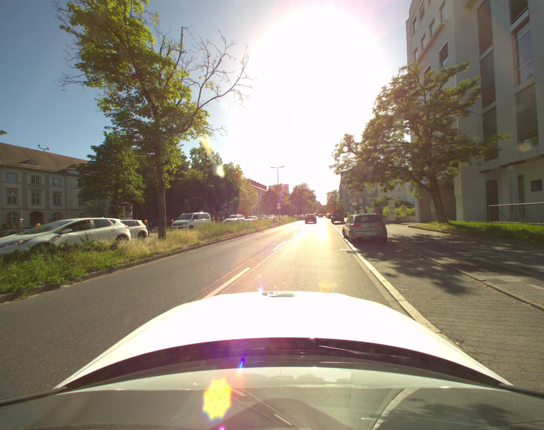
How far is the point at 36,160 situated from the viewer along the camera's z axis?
4439 centimetres

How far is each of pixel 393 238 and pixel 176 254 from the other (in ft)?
34.8

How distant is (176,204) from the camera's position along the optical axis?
38484mm

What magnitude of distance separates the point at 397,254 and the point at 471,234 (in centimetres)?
535

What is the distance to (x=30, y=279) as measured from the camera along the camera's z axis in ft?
13.9

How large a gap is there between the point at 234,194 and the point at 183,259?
130 feet

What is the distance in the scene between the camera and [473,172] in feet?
47.7

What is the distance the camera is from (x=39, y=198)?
4221cm

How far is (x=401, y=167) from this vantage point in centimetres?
1470

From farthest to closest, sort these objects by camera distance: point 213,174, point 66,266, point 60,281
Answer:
1. point 213,174
2. point 66,266
3. point 60,281

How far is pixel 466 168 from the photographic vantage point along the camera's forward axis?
14.6 metres

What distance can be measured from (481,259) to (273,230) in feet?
48.5

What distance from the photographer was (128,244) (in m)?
7.09

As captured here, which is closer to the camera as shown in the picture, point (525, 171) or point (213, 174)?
point (525, 171)

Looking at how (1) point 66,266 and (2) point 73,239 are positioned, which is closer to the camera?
(1) point 66,266

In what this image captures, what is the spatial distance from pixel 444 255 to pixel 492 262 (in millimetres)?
1125

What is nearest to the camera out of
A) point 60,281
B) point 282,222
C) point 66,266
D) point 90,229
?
point 60,281

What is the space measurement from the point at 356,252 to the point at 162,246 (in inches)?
304

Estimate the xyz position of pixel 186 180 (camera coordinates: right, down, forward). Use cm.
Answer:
(-1578, -576, 3614)

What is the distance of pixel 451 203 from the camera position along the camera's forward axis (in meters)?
22.1

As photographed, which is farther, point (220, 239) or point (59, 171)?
point (59, 171)

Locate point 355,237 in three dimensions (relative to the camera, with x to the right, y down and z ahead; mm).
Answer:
(3940, 1160, 10078)

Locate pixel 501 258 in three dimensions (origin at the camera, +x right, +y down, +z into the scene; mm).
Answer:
(6225, 1212, 5623)
